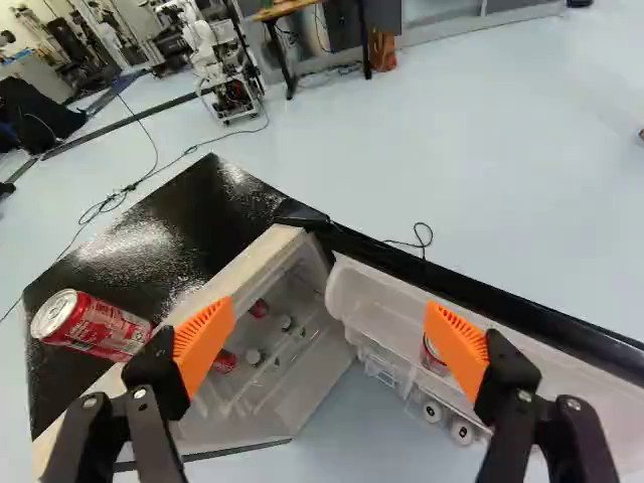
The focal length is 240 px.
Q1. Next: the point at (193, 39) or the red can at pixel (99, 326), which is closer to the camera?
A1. the red can at pixel (99, 326)

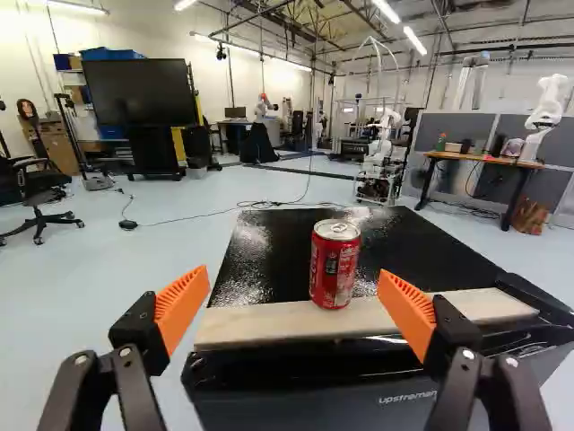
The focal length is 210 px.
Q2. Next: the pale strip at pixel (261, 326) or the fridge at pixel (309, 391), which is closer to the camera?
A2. the fridge

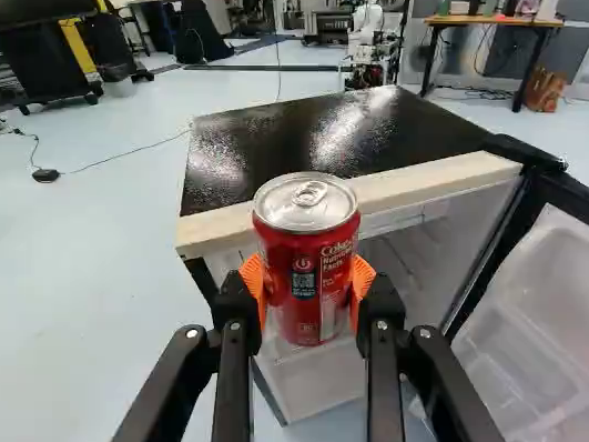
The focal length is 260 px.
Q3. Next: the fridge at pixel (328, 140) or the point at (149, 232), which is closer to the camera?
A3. the fridge at pixel (328, 140)

